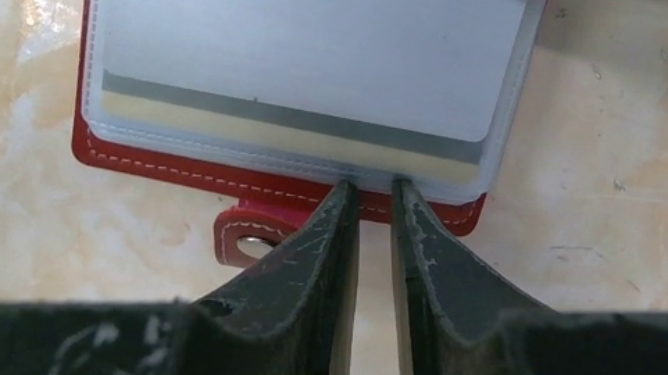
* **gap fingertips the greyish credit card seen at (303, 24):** 46 mm
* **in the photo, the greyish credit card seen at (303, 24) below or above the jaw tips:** above
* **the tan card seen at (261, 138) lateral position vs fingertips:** left: 25 mm
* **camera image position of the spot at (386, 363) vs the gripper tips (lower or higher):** lower
